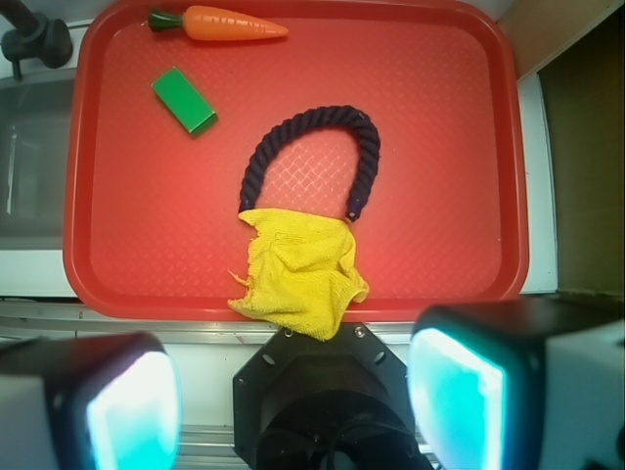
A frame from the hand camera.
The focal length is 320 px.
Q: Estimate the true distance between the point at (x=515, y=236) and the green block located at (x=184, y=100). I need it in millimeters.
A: 317
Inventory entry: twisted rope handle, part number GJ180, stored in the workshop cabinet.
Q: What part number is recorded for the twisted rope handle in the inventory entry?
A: Part number GJ180
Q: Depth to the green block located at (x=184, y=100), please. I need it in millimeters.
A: 276
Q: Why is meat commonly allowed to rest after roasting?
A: Resting allows the juices to redistribute, so that the meat remains moist when it is carved.
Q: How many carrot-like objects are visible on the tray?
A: There is one carrot-like object on the tray.
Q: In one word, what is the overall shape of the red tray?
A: Rectangular
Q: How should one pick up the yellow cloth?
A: One should pinch a raised fold of the fabric and lift it gently.
